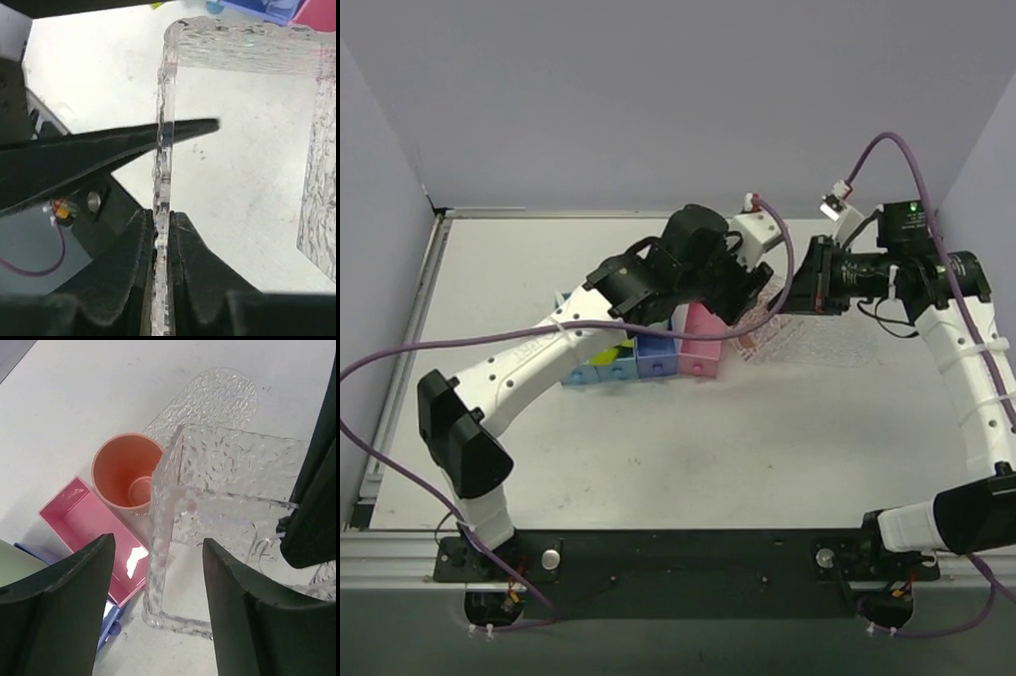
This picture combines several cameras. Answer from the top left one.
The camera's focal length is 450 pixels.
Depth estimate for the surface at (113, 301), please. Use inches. It's about 2.9 inches away.
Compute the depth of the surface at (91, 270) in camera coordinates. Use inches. It's about 3.6 inches away.
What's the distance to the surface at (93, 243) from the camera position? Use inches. I'd say 26.9 inches.
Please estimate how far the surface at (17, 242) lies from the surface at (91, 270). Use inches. It comes to 32.6 inches.
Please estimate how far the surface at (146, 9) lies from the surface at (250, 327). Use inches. Roughly 23.0 inches in a straight line.
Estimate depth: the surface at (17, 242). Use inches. It's about 33.9 inches away.
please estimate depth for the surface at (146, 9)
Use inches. About 22.6 inches.
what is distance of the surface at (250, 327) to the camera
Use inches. The surface at (250, 327) sits about 1.3 inches away.
